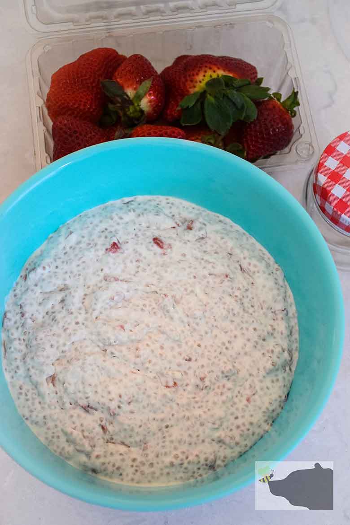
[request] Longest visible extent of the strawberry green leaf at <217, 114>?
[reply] 1.1 inches
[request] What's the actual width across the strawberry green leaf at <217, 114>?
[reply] 0.7 inches
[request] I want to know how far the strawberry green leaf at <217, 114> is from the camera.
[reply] 20.9 inches
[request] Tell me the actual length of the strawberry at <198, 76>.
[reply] 2.2 inches
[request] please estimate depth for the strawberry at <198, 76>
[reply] 21.4 inches
